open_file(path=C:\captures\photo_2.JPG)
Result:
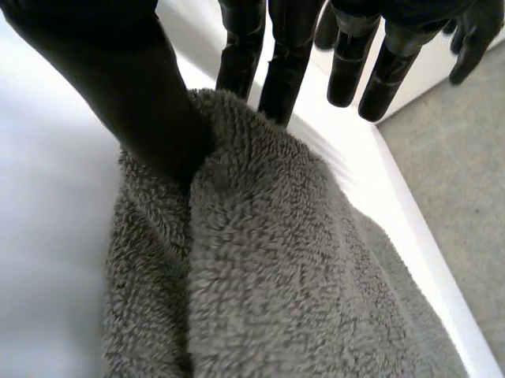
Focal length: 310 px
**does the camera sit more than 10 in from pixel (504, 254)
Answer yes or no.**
yes

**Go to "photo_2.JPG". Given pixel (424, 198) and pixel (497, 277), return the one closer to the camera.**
pixel (497, 277)

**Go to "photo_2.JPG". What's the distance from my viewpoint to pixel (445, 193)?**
25.7 in

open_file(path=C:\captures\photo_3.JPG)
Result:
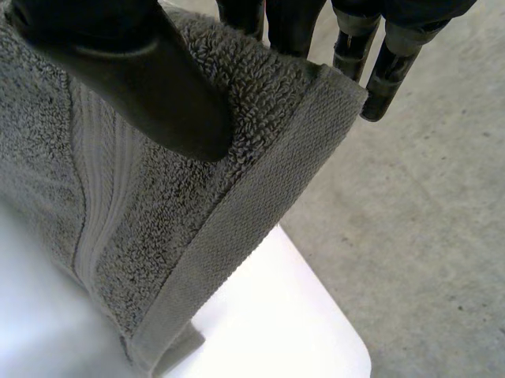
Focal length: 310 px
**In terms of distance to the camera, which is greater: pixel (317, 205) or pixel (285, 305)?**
pixel (317, 205)

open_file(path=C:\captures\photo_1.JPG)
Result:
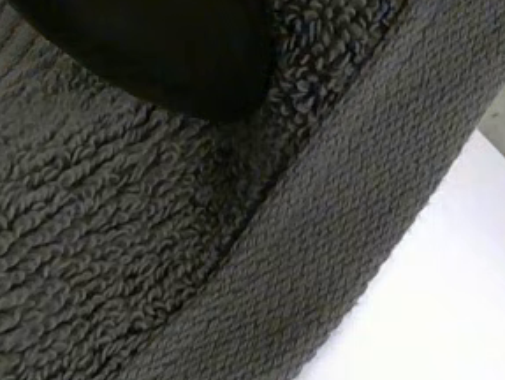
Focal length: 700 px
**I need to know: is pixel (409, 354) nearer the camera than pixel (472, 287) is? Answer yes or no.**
yes

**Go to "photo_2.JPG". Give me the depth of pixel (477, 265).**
22.7 in

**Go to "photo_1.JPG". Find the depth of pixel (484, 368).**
11.5 in

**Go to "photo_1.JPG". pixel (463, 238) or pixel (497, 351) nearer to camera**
pixel (497, 351)

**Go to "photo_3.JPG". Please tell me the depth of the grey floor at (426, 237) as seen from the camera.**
24.6 in

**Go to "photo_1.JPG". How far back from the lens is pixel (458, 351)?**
11.3 in

